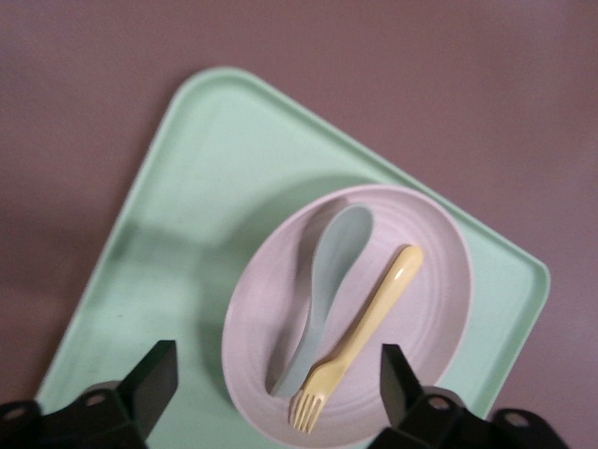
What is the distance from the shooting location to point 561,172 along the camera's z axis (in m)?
0.337

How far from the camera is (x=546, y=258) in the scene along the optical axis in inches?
14.07

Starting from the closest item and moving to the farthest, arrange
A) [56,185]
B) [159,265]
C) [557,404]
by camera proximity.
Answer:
[56,185]
[159,265]
[557,404]

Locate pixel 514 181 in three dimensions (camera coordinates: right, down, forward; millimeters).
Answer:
(186, -42, 315)

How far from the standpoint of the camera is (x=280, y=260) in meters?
0.227

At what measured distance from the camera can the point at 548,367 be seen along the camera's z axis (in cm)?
40.2

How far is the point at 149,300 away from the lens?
0.693 feet

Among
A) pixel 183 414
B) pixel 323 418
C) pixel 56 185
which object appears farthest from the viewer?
pixel 323 418

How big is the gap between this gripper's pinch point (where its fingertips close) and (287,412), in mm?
117

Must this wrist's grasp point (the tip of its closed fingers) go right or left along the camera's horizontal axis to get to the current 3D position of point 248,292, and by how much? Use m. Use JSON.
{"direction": "left", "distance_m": 0.022}

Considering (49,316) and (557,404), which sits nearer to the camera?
(49,316)

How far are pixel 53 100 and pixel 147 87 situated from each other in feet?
0.144

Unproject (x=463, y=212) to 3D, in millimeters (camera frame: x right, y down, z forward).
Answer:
(129, -13, 288)

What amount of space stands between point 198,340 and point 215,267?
0.050 m

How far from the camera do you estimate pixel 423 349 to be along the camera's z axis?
0.963 ft

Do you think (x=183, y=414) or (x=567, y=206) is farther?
(x=567, y=206)

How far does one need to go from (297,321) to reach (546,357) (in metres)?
0.323

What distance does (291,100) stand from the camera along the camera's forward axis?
213mm

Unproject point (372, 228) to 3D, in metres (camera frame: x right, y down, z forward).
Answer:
(0.046, 0.000, 0.235)

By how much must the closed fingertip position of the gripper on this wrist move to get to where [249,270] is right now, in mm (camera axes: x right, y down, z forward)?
(-19, -38, 42)

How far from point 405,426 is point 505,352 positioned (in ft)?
1.077

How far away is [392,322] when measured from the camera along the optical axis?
0.929 feet

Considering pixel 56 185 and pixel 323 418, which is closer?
pixel 56 185

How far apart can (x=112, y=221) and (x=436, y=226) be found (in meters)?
0.210

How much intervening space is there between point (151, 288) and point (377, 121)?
0.181m

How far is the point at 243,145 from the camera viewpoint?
21.3 cm

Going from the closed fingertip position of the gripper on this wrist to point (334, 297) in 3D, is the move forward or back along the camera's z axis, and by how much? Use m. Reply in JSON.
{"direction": "forward", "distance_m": 0.074}
